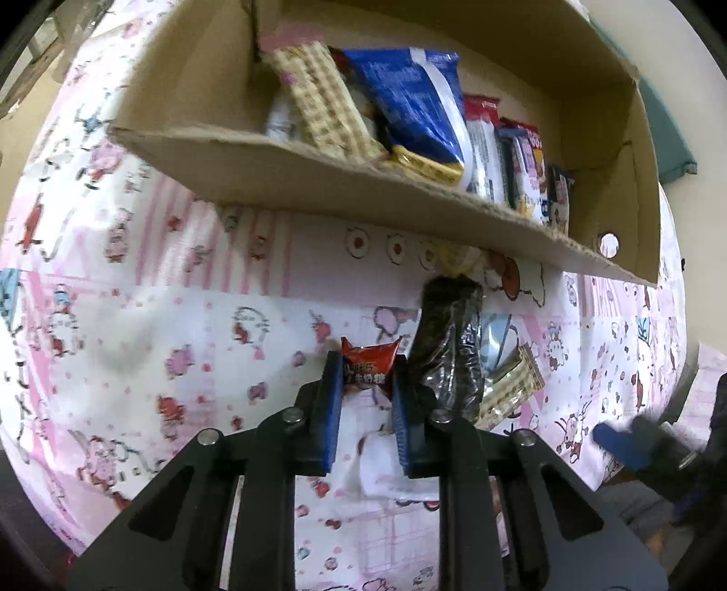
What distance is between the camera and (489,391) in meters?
0.15

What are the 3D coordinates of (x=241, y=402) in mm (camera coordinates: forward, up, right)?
(113, -51, -57)

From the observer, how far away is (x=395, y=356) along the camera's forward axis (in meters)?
0.12

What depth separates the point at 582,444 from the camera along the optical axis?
18.1 cm

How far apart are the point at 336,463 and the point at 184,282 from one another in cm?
11.5

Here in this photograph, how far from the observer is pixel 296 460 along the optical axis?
0.07 metres

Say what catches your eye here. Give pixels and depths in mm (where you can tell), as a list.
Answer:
- blue bag (409, 100): 115 mm
- dark wrapped snack (451, 345): 144 mm
- open cardboard box (317, 177)
- small red snack packet (370, 377): 116 mm
- checkered wafer packet (513, 387): 152 mm
- pink cartoon tablecloth (181, 318): 109 mm

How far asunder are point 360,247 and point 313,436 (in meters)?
0.10

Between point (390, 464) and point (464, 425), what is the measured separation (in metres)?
0.08

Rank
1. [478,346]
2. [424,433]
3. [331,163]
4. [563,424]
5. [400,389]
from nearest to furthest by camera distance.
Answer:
[331,163], [424,433], [400,389], [478,346], [563,424]

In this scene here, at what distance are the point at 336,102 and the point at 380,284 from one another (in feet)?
0.32

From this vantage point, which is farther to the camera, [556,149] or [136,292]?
[556,149]

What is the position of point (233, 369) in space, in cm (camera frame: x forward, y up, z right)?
(11.4, -3.6, -6.0)

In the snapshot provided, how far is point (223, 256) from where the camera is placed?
122mm

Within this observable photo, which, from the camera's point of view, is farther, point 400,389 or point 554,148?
point 554,148

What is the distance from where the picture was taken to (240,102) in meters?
0.11

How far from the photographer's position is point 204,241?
0.392ft

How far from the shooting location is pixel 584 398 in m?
0.19
